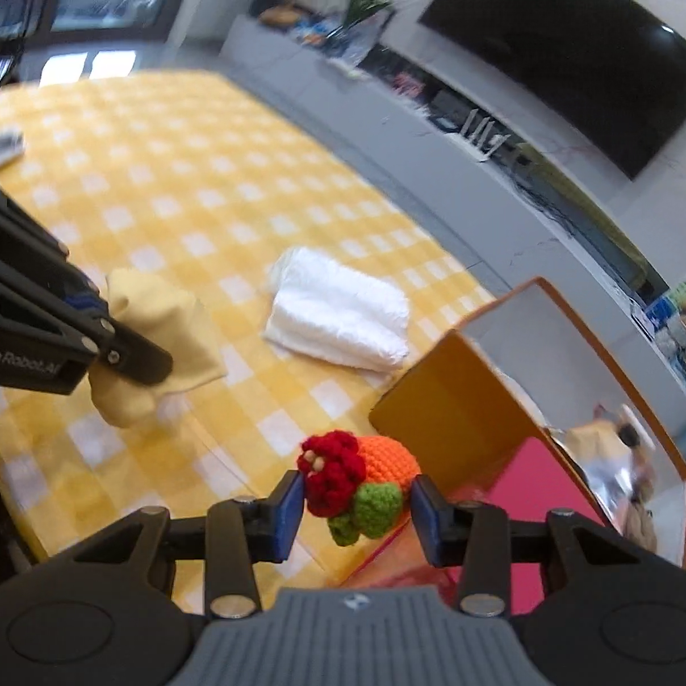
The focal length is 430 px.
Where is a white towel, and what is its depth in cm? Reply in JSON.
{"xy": [335, 313], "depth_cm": 34.8}
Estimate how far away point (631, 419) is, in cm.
25.7
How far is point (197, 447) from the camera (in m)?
0.255
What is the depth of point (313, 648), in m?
0.049
